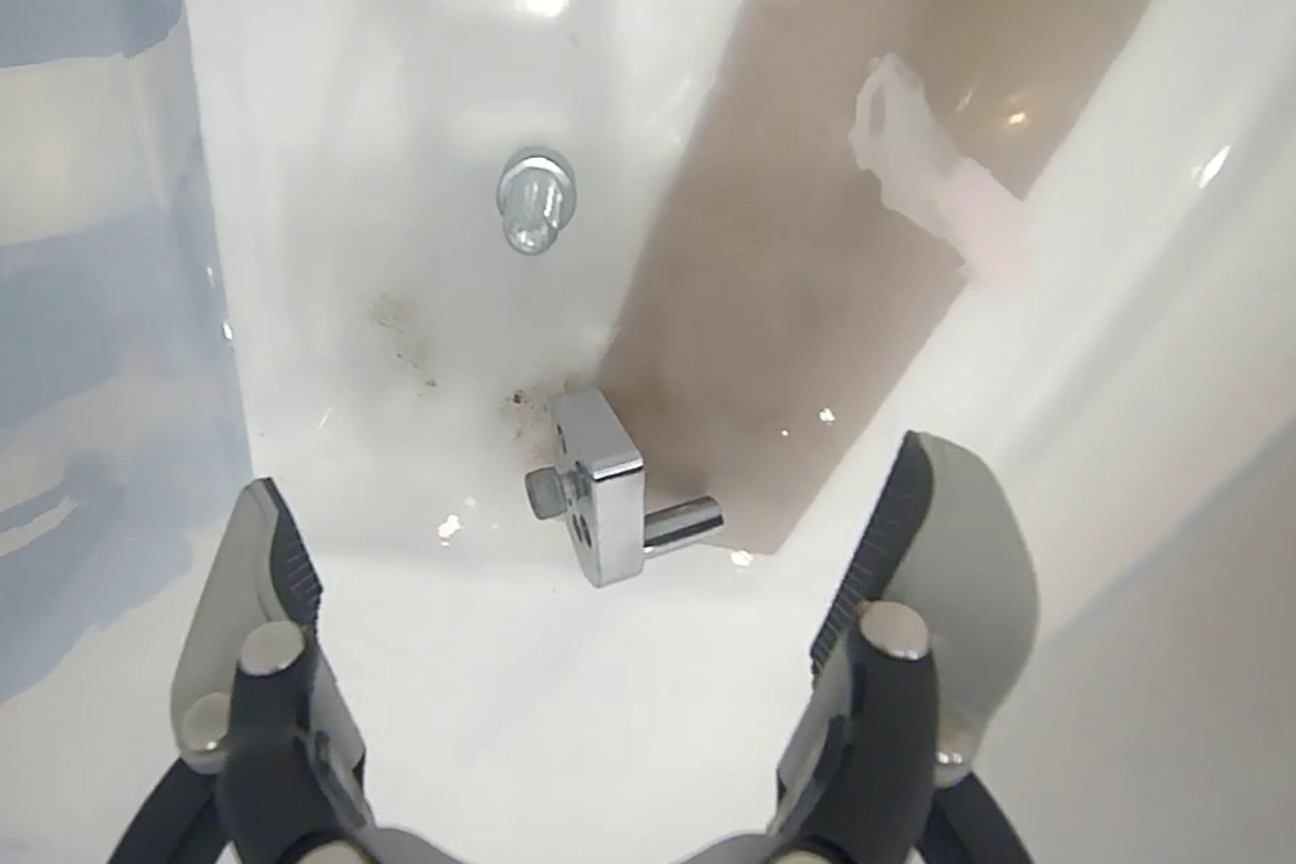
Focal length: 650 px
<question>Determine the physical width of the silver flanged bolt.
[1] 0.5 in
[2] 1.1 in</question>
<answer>[1]</answer>
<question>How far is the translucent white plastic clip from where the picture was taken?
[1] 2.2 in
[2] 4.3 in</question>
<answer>[2]</answer>
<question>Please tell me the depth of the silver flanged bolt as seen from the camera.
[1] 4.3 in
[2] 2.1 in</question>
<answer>[1]</answer>
